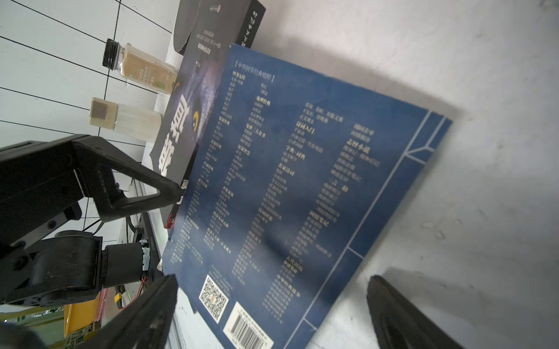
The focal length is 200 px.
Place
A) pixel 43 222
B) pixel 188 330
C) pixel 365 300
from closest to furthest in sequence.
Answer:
1. pixel 365 300
2. pixel 43 222
3. pixel 188 330

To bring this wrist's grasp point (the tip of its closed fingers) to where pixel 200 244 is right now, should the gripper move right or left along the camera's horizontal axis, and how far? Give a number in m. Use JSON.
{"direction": "left", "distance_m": 0.058}

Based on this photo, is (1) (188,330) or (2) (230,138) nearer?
(2) (230,138)

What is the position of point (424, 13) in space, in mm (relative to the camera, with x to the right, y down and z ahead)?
(73, -71, 93)

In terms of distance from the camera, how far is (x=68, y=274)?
0.251m

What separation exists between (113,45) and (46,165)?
0.894ft

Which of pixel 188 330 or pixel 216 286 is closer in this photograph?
pixel 216 286

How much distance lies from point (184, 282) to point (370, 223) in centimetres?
15.6

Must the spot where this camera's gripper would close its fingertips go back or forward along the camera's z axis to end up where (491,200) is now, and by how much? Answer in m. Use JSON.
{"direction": "back", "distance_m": 0.023}

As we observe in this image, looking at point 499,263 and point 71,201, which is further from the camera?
point 71,201

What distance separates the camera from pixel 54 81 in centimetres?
40.5

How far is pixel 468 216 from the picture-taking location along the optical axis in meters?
0.076

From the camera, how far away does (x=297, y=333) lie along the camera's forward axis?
11.2 cm

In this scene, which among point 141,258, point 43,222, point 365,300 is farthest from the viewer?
point 141,258

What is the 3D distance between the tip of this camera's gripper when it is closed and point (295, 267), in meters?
0.021

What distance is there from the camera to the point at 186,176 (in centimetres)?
17.9

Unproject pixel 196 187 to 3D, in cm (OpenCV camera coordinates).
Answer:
(-6.2, 1.0, 16.2)

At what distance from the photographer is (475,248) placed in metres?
0.074

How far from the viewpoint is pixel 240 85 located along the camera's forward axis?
0.136 m

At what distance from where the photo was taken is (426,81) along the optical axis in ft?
0.293

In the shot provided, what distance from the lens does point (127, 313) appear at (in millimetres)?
66

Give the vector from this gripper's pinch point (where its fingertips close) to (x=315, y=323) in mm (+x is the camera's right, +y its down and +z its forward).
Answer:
(23, 25, 11)

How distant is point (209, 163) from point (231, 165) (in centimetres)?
2.4

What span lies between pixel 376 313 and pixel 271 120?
4.26 inches

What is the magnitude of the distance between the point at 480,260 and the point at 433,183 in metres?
0.030

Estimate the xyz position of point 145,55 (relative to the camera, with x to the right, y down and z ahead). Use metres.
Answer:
(-0.219, -0.192, 0.338)

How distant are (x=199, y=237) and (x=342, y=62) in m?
0.156
